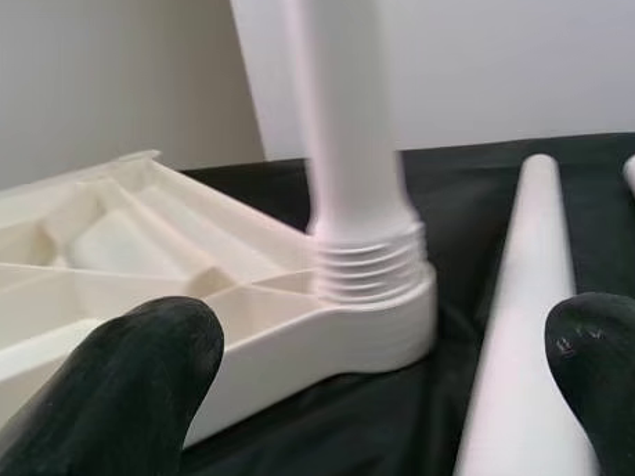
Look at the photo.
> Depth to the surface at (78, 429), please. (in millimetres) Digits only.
61
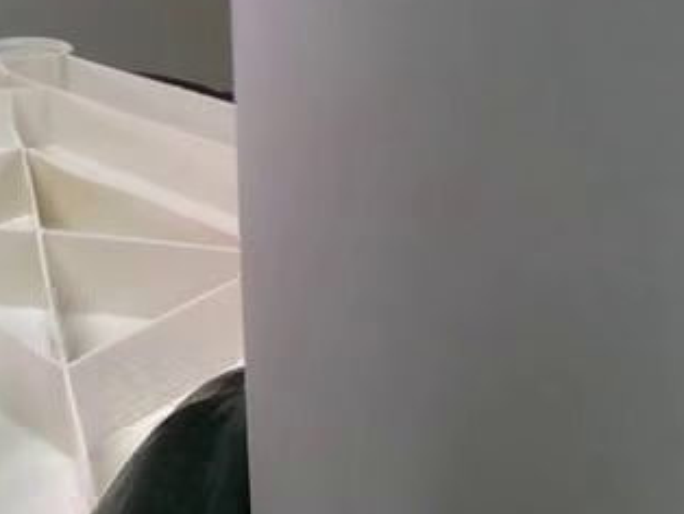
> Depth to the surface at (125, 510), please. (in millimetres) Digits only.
63
